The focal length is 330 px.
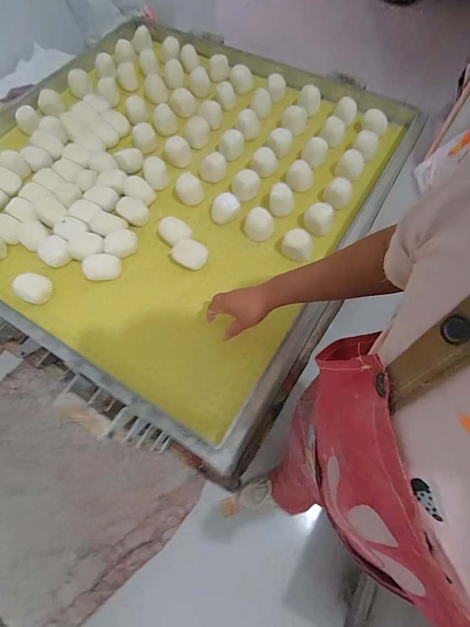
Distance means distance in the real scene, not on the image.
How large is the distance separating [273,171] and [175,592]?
5.009ft

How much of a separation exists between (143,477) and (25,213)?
1.02 m

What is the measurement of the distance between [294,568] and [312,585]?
0.279 feet

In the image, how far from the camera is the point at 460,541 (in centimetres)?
22.9

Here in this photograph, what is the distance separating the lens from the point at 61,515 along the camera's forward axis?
1237 millimetres

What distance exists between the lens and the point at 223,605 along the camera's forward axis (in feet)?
4.21

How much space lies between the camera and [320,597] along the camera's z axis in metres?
1.31

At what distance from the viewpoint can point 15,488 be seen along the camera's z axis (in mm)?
1280

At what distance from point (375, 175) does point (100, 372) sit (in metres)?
0.74

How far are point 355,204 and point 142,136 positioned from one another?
57.0 centimetres

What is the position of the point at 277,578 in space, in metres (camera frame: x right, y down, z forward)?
(0.172, 1.068, 1.353)

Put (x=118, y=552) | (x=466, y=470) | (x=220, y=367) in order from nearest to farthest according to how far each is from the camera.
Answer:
1. (x=466, y=470)
2. (x=220, y=367)
3. (x=118, y=552)

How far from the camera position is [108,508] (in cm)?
125.6

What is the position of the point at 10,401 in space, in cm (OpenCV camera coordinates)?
(-94.6, 37.2, 140.9)

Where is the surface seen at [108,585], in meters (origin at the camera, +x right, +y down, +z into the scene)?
(-0.434, 0.936, 1.152)

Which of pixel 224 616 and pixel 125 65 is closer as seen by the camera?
pixel 125 65

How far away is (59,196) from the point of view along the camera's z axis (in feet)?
2.60

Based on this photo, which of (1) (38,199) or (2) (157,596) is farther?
(2) (157,596)

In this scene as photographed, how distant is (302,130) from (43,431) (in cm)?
143.3

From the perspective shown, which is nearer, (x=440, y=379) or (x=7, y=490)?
(x=440, y=379)

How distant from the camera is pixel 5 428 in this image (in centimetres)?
137.0

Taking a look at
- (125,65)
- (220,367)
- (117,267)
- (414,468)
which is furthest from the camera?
(125,65)

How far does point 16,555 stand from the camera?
1168mm
